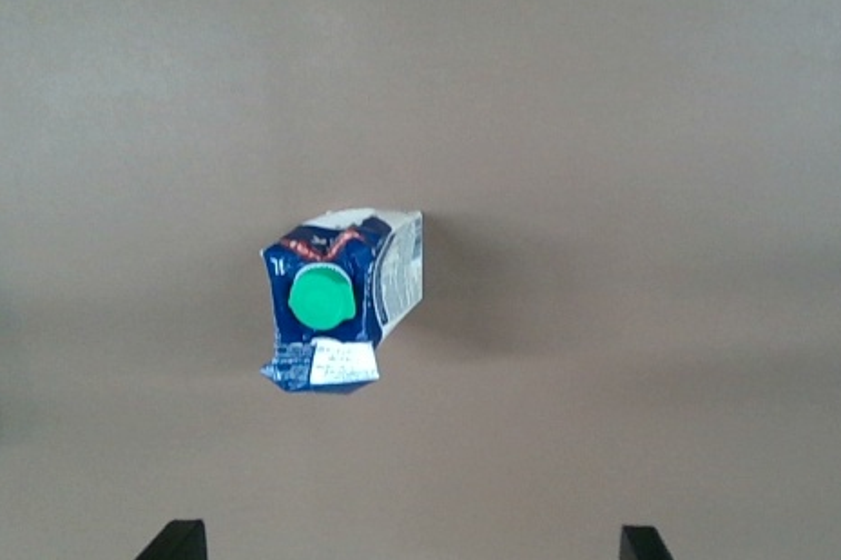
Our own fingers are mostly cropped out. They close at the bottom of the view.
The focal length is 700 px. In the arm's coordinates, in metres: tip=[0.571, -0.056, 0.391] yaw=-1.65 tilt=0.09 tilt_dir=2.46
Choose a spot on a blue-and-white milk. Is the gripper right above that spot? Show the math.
Blue-and-white milk: at (338, 312)
Where the gripper would land: (473, 269)
Gap right in the picture ~ -0.061 m
Gap up in the picture ~ 0.011 m, ignoring height (the point only appears below the landing spot because of the viewpoint)
Picture right, in the arm's axes = (cos(yaw), sin(yaw)) = (cos(-1.65), sin(-1.65)) = (-0.079, -0.997)
Picture up, in the arm's axes = (-sin(yaw), cos(yaw)) = (0.997, -0.079)
Move = gap right * picture right + gap up * picture up = -0.061 * (-0.079, -0.997) + 0.011 * (0.997, -0.079) = (0.016, 0.060) m
Target = tip + move = (0.571, -0.056) + (0.016, 0.060) = (0.587, 0.004) m
Distance to move = sqrt(0.016**2 + 0.060**2) = 0.062 m
Lined up (within 0.02 m)? 0.062 >= 0.02, so no
